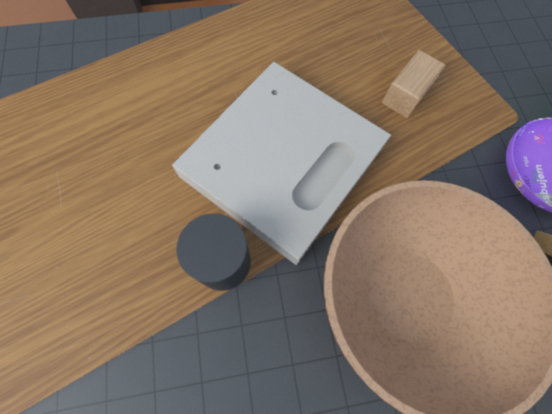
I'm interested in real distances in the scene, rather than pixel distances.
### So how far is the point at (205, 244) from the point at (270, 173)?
Roughly 76 millimetres

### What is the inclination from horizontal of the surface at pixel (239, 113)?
Roughly 0 deg

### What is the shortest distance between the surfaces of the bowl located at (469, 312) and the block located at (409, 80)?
Roughly 82 millimetres

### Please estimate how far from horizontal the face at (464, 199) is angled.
Roughly 80 deg

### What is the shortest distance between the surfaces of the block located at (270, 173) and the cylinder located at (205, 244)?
Roughly 10 millimetres

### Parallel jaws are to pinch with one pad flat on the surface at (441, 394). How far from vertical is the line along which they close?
Roughly 53 deg

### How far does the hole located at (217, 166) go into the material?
Roughly 5 millimetres

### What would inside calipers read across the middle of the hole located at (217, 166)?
Roughly 5 millimetres

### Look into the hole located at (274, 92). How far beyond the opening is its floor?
Roughly 5 millimetres

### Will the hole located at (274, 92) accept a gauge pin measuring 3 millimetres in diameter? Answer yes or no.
Yes

